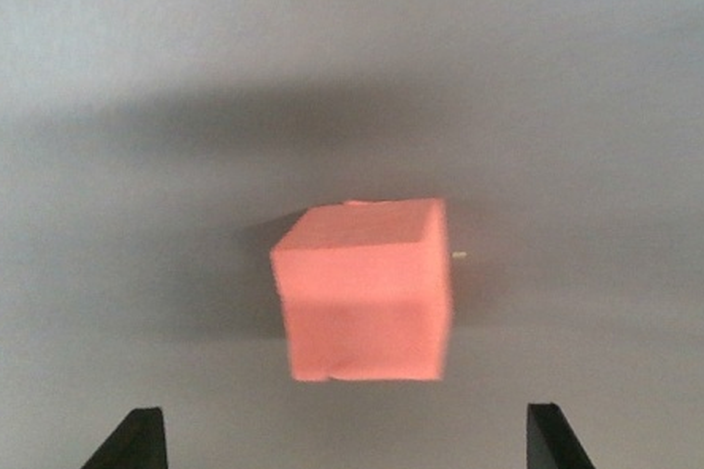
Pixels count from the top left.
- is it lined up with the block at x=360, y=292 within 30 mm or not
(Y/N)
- Y
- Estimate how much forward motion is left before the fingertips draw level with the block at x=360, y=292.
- 0.065 m
